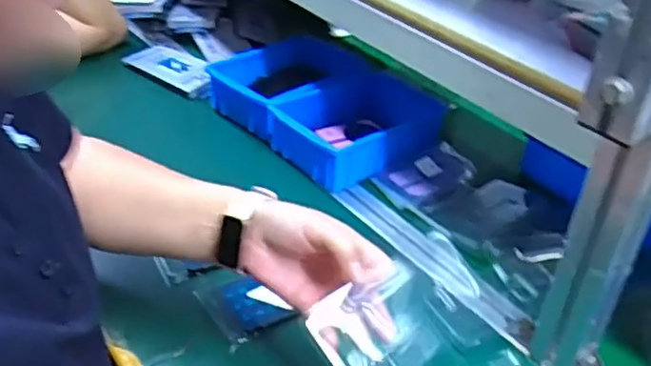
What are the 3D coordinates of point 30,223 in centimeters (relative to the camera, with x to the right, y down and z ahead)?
(-19.3, 2.7, 43.0)

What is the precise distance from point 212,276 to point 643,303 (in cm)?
51.1

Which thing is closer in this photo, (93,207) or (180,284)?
(93,207)

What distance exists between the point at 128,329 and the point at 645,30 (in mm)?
466

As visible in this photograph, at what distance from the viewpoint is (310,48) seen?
94.8cm

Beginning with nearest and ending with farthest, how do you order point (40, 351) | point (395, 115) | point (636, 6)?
1. point (636, 6)
2. point (40, 351)
3. point (395, 115)

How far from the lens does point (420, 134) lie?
2.668 ft

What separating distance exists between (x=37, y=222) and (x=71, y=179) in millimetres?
106

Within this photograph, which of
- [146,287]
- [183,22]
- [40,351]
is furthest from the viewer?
[183,22]

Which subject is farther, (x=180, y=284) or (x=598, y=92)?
(x=180, y=284)

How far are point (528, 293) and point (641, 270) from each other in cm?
21.1

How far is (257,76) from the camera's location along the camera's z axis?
36.51 inches

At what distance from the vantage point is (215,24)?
1.050 meters

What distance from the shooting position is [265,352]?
1.870 ft

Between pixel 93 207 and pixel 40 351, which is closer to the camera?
pixel 40 351

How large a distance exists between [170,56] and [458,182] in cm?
48.2

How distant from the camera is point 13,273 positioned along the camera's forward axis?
39.6cm

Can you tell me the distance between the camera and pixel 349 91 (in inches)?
35.79

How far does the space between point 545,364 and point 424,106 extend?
36.7 centimetres

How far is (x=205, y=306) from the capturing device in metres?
0.605

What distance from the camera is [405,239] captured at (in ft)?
2.302

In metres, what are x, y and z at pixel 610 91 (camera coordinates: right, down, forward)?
(0.174, -0.056, 0.401)

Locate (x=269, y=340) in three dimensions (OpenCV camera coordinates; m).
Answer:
(-0.049, 0.139, 0.577)
